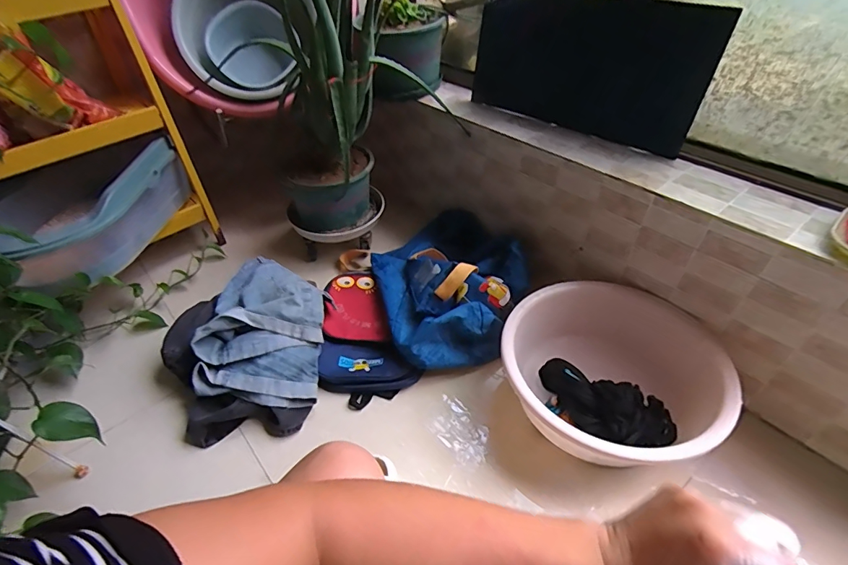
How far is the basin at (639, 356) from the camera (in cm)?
84.6
